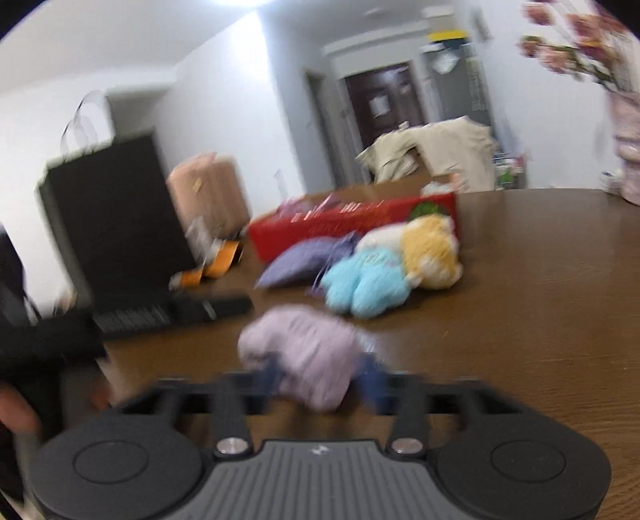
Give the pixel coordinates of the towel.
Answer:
[304, 352]

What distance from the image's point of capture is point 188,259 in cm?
58.8

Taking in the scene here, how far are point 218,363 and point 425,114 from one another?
4.78 meters

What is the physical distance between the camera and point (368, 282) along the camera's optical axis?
278 mm

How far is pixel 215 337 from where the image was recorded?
32.7cm

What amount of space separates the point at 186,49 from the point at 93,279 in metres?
3.63

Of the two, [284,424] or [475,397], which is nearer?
[475,397]

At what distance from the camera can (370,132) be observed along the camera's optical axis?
14.079 feet

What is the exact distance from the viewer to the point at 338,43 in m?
3.45

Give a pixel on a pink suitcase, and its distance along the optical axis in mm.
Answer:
[208,196], 713 mm

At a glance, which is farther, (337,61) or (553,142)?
(337,61)

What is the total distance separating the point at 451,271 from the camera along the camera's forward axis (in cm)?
26.8

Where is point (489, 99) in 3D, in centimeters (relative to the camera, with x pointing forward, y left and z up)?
(210.9, -162.1, 183.8)

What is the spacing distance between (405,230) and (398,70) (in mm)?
4751

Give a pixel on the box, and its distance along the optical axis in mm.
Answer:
[351, 226], 402 mm

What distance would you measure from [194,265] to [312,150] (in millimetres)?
2939

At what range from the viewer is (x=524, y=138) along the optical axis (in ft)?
4.59

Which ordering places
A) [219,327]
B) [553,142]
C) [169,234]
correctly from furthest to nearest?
[553,142]
[169,234]
[219,327]

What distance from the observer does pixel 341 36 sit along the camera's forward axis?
10.645 ft

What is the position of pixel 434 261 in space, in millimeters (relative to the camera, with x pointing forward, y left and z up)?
(264, -105, 26)
